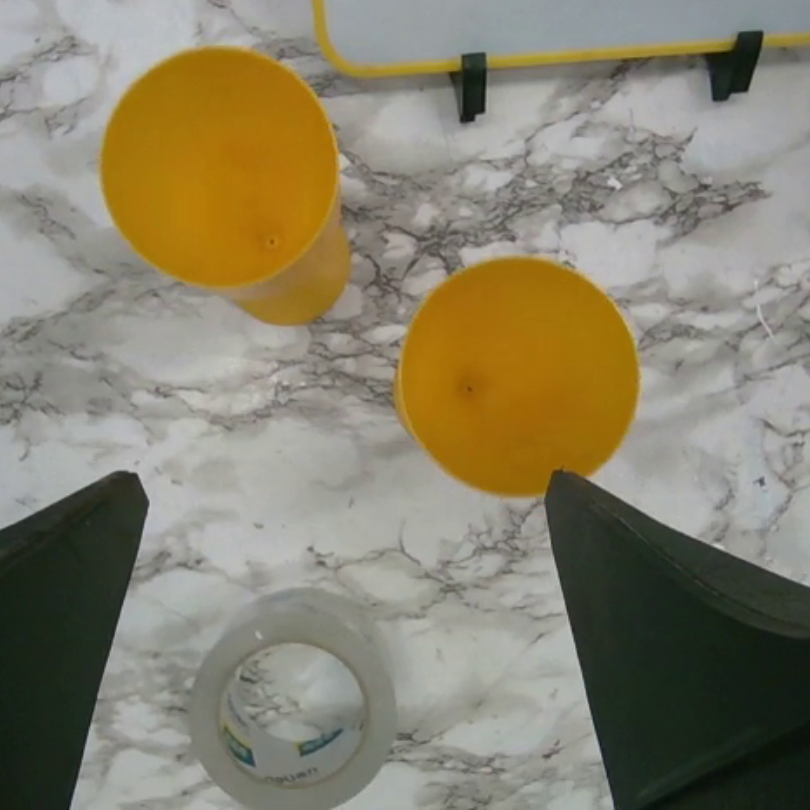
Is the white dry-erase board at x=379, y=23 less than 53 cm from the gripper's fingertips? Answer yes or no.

Yes.

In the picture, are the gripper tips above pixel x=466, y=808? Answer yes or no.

Yes.

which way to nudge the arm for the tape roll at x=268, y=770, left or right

left

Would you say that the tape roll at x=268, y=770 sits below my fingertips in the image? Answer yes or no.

Yes.

